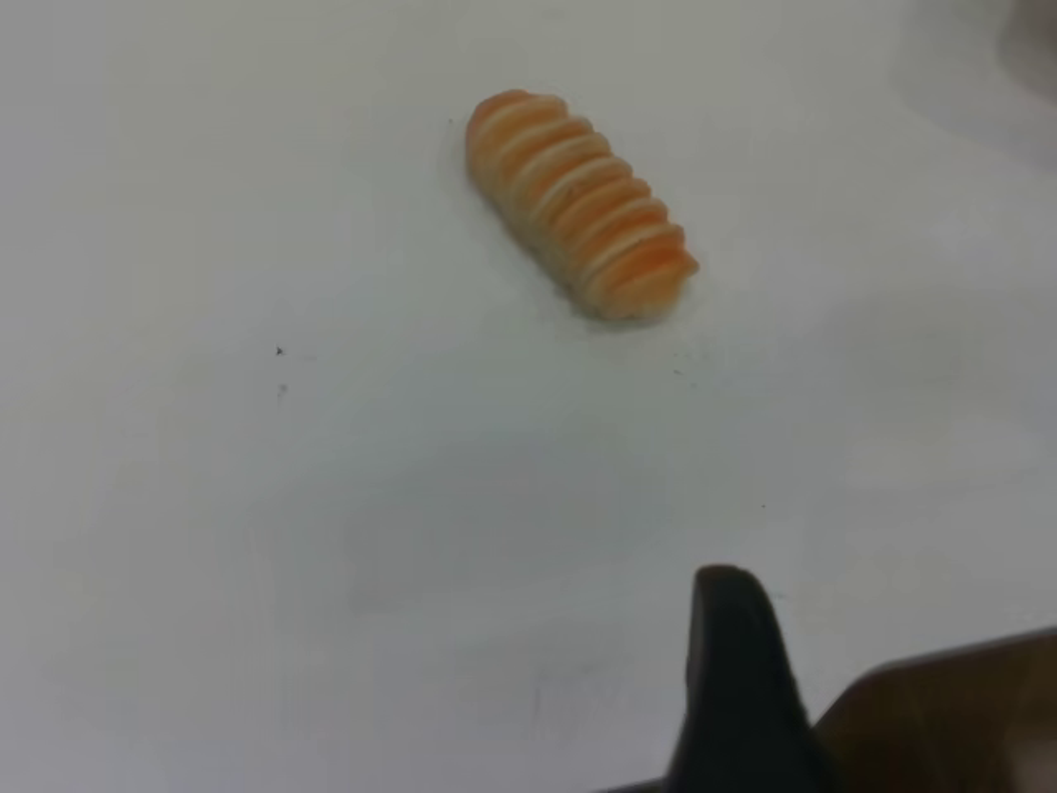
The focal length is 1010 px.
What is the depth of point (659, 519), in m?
0.442
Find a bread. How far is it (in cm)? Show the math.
Position in the image: (578, 200)
Endpoints: (482, 102), (670, 308)
Apparent span = √((670 − 482)² + (308 − 102)²) = 279 px
Real span ≈ 13.8 cm
Depth = focal length × real span ÷ apparent span = 1010 × 13.8 ÷ 279 = 50.0 cm
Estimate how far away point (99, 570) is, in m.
0.436
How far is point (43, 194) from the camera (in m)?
0.535
